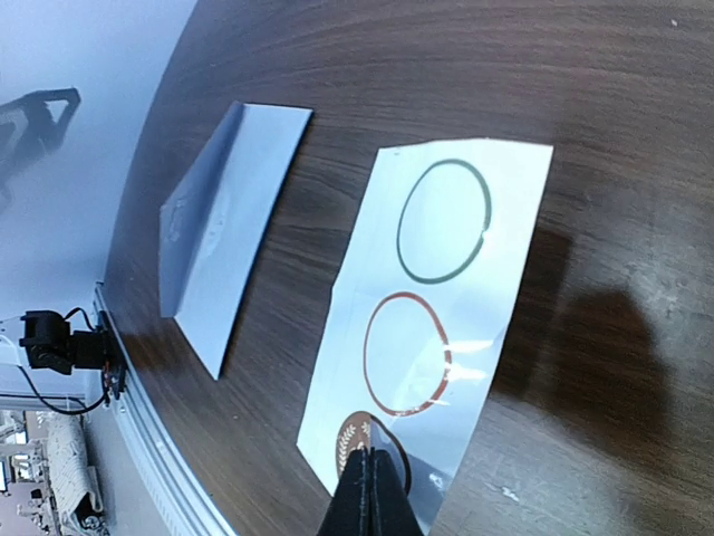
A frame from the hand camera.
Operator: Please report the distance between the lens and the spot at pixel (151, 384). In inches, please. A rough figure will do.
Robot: Around 15 in.
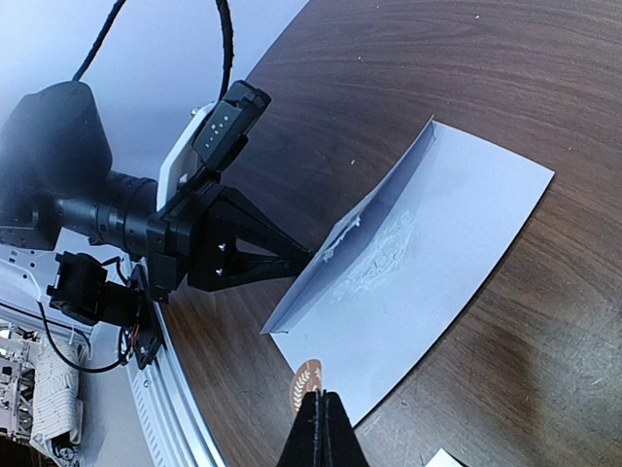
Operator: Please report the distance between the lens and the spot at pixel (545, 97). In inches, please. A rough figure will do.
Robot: Around 7 in.
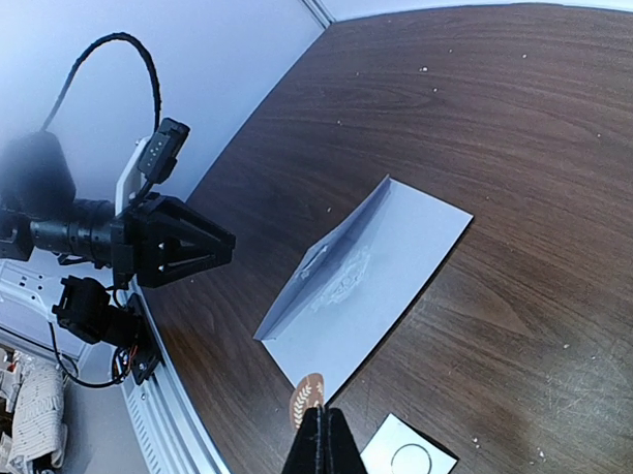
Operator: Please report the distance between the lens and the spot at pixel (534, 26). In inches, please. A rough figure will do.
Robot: Around 13 in.
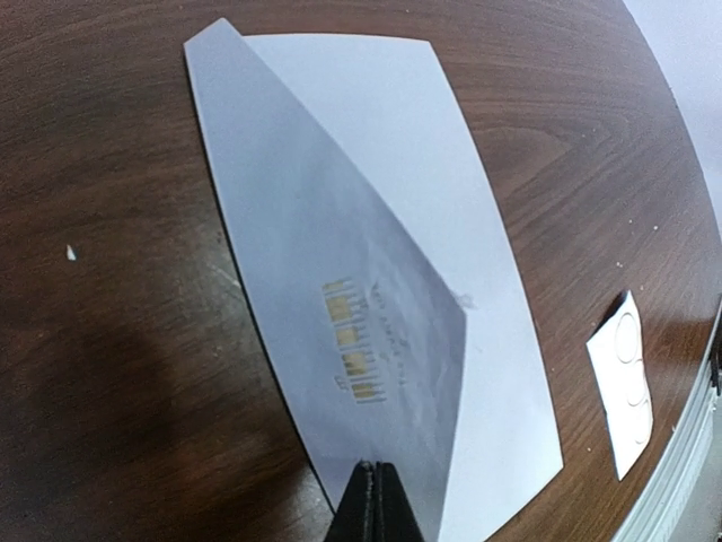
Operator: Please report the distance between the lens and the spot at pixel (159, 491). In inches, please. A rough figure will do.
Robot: Around 3 in.
